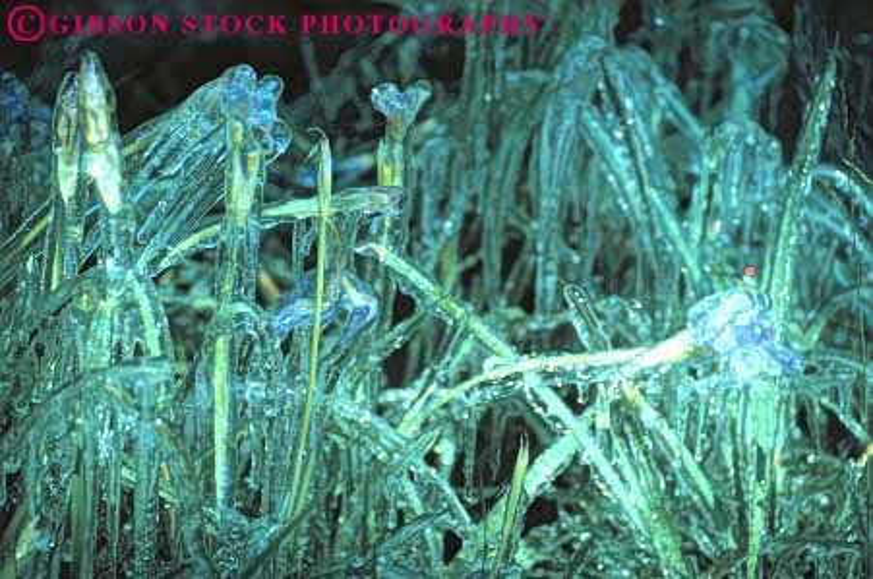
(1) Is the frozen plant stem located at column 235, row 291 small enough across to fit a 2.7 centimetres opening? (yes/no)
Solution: yes
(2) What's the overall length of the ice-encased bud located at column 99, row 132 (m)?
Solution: roughly 0.062 metres
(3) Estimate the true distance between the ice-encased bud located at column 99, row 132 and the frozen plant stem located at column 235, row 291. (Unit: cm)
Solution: roughly 8.4 centimetres
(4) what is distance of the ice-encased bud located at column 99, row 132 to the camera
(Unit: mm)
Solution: roughly 780 millimetres
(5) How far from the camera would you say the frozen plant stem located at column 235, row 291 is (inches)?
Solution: roughly 32.0 inches
